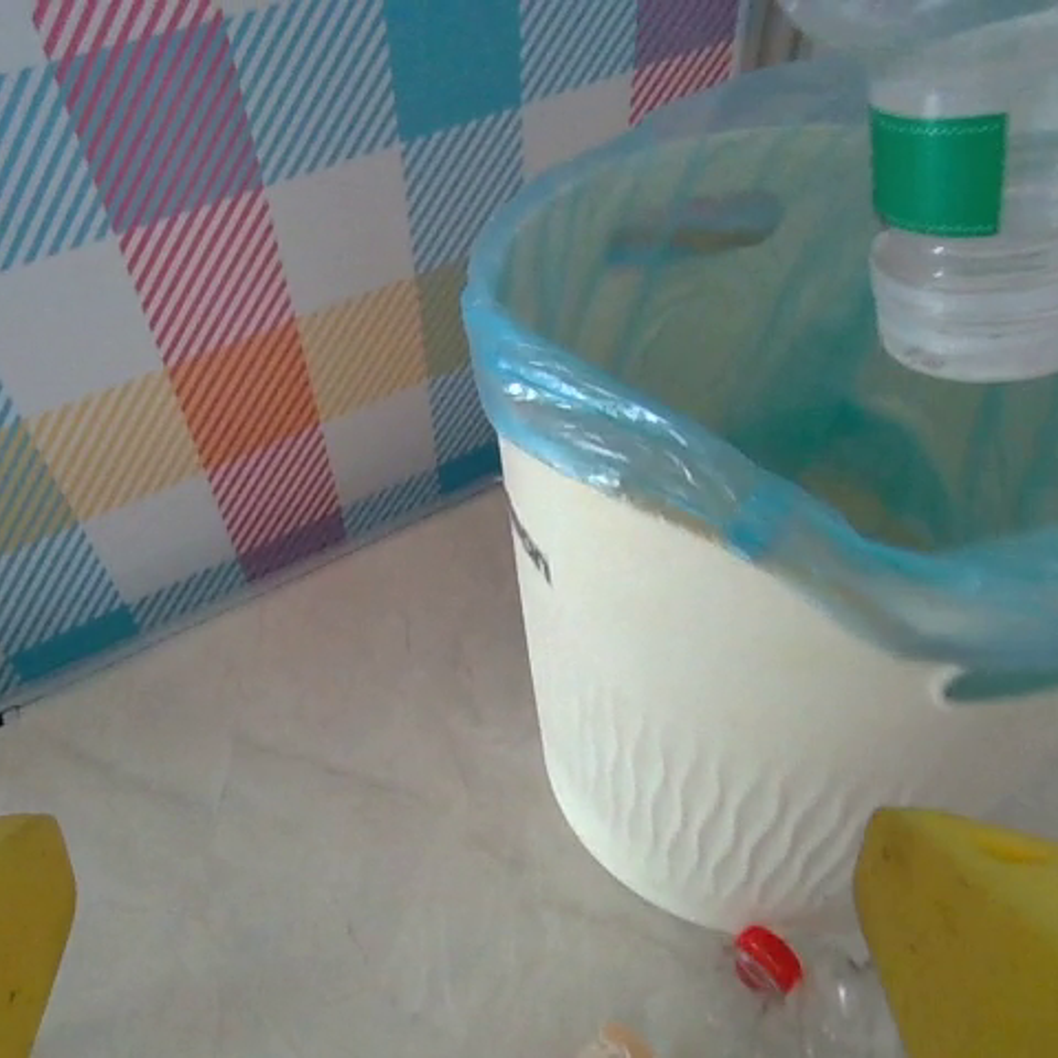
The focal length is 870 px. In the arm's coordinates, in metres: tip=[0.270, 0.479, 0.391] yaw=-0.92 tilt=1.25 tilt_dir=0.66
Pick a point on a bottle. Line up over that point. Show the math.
Bottle: at (979, 274)
Going straight down, the gripper lands: below the image
Error right in the image ≈ 0.088 m
Error up in the image ≈ 0.089 m
Image right, in the arm's axes = (cos(yaw), sin(yaw)) = (cos(-0.92), sin(-0.92)) = (0.606, -0.796)
Image up, in the arm's axes = (-sin(yaw), cos(yaw)) = (0.796, 0.606)
Move = error right × image right + error up × image up = 0.088 × (0.606, -0.796) + 0.089 × (0.796, 0.606) = (0.124, -0.016) m
Target = tip + move = (0.270, 0.479) + (0.124, -0.016) = (0.394, 0.463) m
Distance to move = √(0.124² + (-0.016)²) = 0.125 m
Lined up before moving (within 0.02 m)? 0.125 ≥ 0.02, so no
